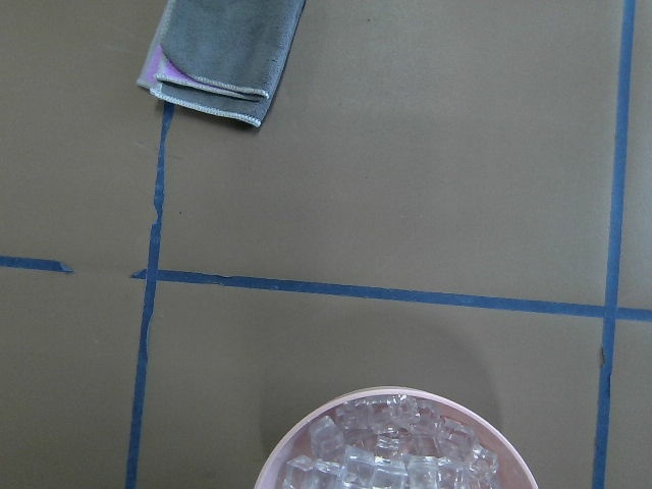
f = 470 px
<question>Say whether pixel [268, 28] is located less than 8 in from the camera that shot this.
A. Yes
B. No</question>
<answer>B</answer>
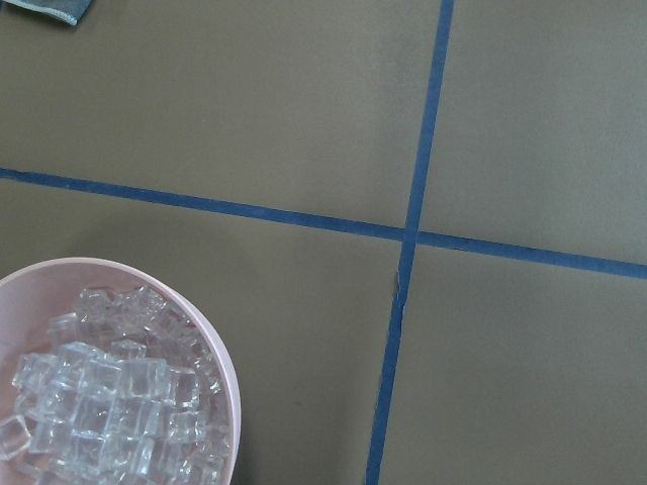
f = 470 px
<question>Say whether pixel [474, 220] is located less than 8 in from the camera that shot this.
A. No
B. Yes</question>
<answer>A</answer>
